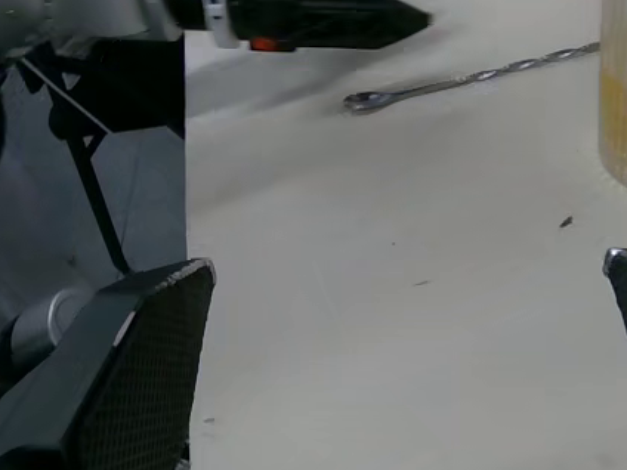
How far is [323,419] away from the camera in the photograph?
20.7 centimetres

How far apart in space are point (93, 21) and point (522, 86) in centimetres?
23.6

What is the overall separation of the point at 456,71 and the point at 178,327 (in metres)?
0.28

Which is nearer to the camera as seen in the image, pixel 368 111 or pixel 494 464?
pixel 494 464

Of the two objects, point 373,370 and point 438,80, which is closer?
point 373,370

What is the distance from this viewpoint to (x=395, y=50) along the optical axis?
352mm

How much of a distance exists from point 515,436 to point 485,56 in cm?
22.0

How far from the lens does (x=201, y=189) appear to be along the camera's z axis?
31.5 cm

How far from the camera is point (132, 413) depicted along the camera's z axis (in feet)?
0.23

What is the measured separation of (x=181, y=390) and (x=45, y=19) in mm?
301

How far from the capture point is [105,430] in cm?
6.5

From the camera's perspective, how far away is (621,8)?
0.611 feet

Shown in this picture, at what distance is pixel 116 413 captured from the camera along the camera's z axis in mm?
67

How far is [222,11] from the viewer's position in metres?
0.30

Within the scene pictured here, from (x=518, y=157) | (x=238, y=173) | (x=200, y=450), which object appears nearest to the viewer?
(x=200, y=450)

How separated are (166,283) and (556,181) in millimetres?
211

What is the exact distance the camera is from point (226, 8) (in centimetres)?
30.3

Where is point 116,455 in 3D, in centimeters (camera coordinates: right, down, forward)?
(-2.2, 2.5, 6.7)

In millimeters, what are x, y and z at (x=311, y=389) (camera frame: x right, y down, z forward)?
(-1, 58, 216)

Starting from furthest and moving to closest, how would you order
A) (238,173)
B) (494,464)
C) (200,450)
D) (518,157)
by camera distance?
1. (238,173)
2. (518,157)
3. (200,450)
4. (494,464)

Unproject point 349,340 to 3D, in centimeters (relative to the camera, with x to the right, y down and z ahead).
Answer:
(1.4, 4.1, 22.5)

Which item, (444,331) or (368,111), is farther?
(368,111)
